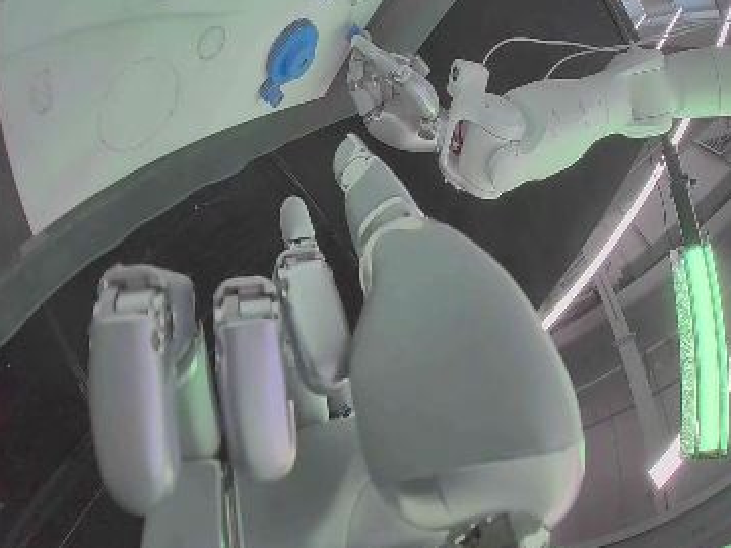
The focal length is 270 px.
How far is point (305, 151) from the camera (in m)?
0.991
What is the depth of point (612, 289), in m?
2.011
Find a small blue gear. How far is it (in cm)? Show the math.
Location: (291, 55)
Endpoints: (260, 94), (313, 25)
Size in the image = sqrt((313 - 260)^2 + (94 - 25)^2) = 87 px
Actual size ≈ 7.8 cm
Depth = focal length * actual size / size in the image = 270 * 7.8 / 87 = 24.2 cm
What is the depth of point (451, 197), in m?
1.077
